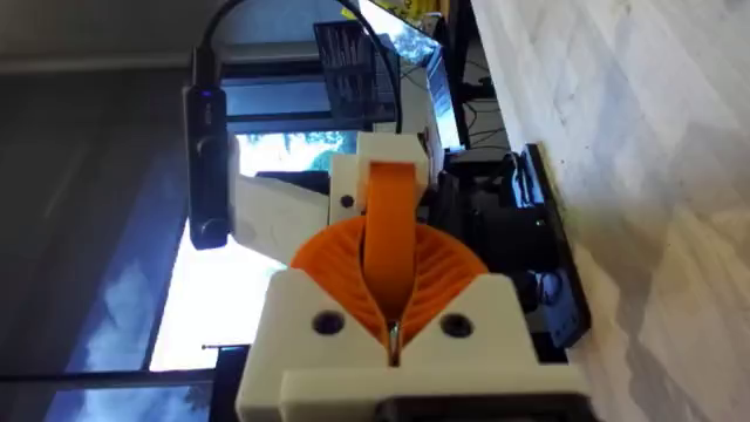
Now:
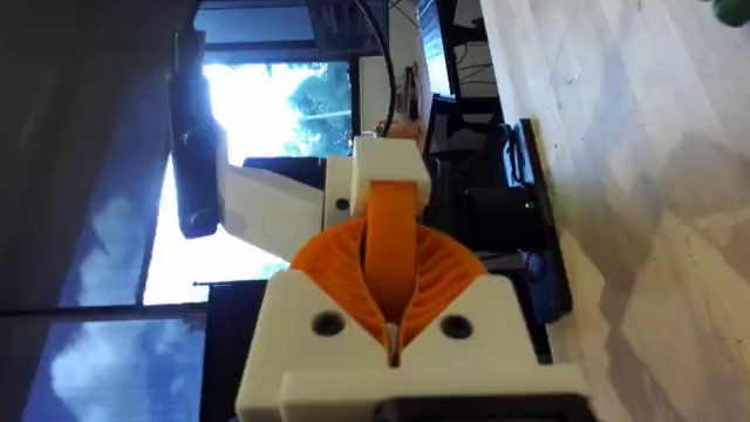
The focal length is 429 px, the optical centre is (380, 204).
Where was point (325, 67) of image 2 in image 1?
[341, 141]
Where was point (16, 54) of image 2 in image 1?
[54, 126]
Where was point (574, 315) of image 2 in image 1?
[593, 332]
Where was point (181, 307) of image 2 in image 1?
[187, 374]
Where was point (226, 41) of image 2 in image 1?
[247, 113]
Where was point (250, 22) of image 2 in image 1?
[270, 96]
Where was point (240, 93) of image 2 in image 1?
[259, 160]
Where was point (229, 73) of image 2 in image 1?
[249, 142]
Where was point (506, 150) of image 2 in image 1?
[515, 178]
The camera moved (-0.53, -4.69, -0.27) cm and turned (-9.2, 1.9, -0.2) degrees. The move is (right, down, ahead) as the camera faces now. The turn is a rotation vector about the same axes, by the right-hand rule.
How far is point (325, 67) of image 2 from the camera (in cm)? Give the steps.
In image 1: (341, 141)
Lens distortion: small
Corrected for the turn = (341, 141) rotated by (9.2, -1.9, 0.2) degrees = (325, 68)
Disparity in y = 68 - 67 = 1 px, too small to triangulate
Depth by eye ≈ 368.7 cm
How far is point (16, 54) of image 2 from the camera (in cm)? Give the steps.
In image 1: (54, 126)
Lens distortion: small
Corrected for the turn = (54, 126) rotated by (9.2, -1.9, 0.2) degrees = (16, 48)
Disparity in y = 48 - 54 = -6 px, too small to triangulate
Depth by eye ≈ 323.0 cm
